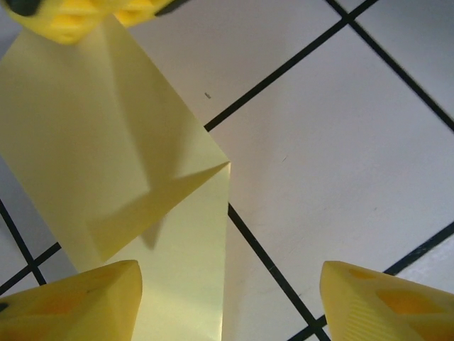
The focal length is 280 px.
The gripper tips — how far from the paper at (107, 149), in cm? Just the number. -> 6.3
